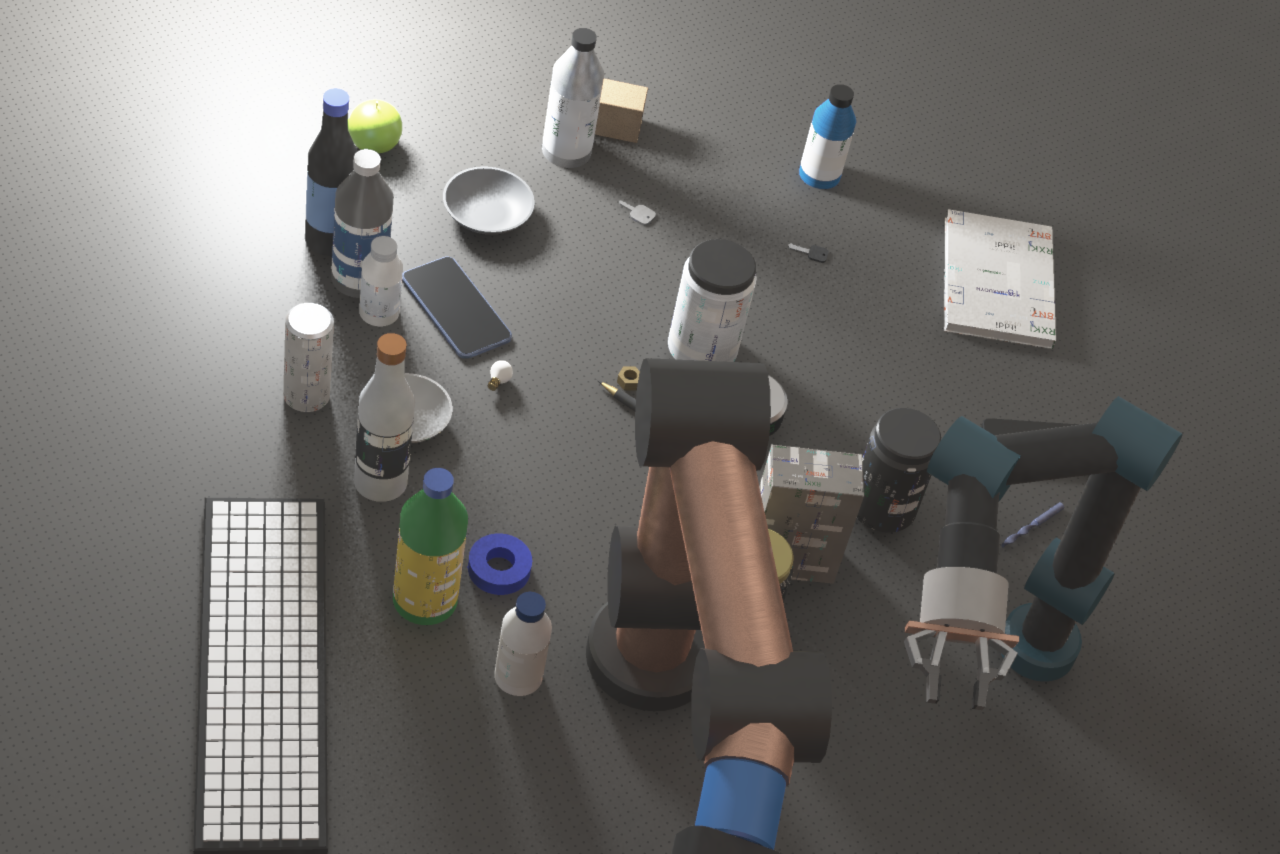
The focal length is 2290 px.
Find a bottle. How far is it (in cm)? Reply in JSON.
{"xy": [359, 220], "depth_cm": 262.9}
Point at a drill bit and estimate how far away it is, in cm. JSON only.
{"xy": [1034, 523], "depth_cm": 264.2}
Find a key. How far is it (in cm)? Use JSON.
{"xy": [812, 252], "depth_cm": 287.9}
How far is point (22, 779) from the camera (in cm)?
226.1
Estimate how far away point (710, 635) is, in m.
2.14
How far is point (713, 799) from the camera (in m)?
2.07
